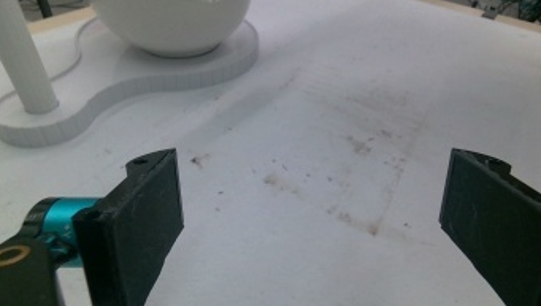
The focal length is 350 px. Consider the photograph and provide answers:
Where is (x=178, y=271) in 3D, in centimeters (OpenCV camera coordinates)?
(-4.5, 5.8, 16.7)

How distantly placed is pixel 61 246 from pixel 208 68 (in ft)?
0.781

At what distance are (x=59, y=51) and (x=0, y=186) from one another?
0.149 metres

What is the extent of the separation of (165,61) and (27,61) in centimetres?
10.5

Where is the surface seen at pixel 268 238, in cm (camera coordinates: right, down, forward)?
(-0.1, 4.6, 18.5)

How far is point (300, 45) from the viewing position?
377mm

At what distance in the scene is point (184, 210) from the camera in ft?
0.641

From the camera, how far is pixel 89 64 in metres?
0.287

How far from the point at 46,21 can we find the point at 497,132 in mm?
479

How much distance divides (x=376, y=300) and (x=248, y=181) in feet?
0.328

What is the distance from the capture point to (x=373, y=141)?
10.13 inches

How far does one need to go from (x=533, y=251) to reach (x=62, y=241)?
100 millimetres

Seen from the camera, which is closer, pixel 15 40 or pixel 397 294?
pixel 397 294

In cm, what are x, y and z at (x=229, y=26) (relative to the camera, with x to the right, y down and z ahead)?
(-3.4, -10.6, 29.3)

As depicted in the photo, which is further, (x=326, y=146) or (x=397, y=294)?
(x=326, y=146)

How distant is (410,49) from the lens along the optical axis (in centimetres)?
39.3

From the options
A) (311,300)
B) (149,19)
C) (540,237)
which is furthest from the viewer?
(149,19)

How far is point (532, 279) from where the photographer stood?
0.070 m

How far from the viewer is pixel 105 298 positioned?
7.2 cm

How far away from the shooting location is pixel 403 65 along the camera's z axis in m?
0.361

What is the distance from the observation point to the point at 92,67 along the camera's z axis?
28.3 cm

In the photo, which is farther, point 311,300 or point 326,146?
point 326,146

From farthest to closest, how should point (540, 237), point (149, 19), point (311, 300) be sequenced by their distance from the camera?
point (149, 19)
point (311, 300)
point (540, 237)
